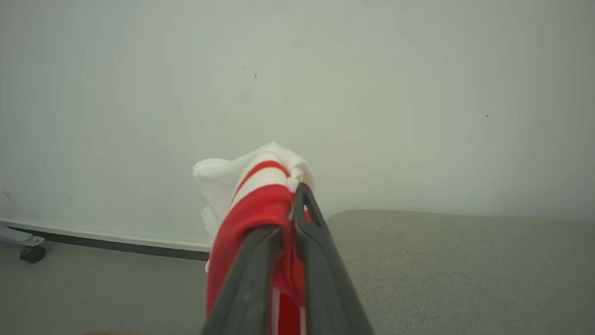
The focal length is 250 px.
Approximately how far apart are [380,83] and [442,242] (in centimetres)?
35.2

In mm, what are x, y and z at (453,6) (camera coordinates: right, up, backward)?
(311, 320, -480)

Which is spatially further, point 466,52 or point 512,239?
point 466,52

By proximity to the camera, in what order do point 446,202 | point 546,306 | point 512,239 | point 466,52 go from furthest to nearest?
1. point 446,202
2. point 466,52
3. point 512,239
4. point 546,306

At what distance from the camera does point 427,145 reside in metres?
0.581

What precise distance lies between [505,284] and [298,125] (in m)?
0.482

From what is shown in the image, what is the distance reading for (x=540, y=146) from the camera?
553mm

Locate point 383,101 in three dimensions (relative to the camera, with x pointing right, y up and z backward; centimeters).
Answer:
(19.6, 15.0, -55.7)

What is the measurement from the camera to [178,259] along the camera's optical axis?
76.3cm

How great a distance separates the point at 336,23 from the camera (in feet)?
1.681

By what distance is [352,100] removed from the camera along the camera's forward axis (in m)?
0.562

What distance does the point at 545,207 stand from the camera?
0.605 metres

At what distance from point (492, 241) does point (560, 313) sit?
15.4 centimetres

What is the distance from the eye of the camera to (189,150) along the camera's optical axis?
0.636 metres

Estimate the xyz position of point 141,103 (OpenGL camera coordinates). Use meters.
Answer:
(-0.390, 0.160, -0.603)

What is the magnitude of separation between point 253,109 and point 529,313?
599mm

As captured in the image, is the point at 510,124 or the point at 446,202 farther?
the point at 446,202

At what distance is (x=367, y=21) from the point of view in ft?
1.658

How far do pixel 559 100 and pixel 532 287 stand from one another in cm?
46.2

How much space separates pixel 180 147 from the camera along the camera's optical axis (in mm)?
635

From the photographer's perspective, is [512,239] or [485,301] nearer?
[485,301]

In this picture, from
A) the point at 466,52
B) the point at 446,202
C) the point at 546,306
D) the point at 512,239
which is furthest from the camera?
the point at 446,202

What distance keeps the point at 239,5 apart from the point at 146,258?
0.775 m
